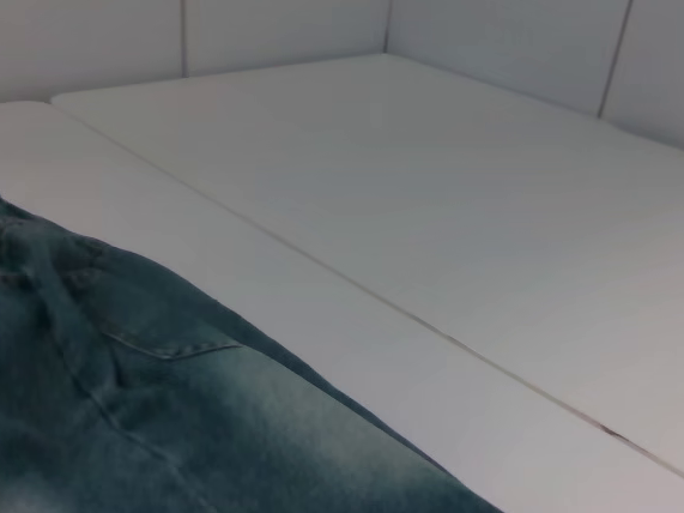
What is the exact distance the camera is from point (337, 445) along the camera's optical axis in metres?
0.335

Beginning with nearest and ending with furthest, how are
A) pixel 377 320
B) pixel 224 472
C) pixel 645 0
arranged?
pixel 224 472
pixel 377 320
pixel 645 0

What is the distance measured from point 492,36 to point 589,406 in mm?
794

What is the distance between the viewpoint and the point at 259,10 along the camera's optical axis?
101.1 centimetres

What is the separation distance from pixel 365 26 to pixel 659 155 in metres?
0.514

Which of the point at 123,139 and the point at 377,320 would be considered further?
the point at 123,139

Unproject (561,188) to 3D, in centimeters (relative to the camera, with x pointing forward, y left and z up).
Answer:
(74.3, -22.3, 6.9)

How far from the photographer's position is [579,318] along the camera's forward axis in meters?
0.510

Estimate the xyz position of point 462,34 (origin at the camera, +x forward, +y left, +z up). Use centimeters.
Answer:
(112.8, -18.7, 34.3)

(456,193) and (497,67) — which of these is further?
(497,67)

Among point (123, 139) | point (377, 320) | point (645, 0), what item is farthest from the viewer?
point (645, 0)

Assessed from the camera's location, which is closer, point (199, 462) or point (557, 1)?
point (199, 462)

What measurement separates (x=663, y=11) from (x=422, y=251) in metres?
0.561

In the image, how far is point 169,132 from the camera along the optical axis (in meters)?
0.773

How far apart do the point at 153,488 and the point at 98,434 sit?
0.043 m

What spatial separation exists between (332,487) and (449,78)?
2.984 ft

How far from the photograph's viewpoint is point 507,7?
106.3 cm

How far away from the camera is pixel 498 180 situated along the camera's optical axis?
74.6cm

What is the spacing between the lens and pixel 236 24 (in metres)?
0.993

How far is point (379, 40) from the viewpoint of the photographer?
1.205m

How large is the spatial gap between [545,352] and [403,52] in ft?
2.809

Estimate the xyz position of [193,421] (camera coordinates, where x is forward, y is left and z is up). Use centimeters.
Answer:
(34.7, 7.1, -7.9)

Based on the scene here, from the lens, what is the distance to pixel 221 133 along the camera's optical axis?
790 mm
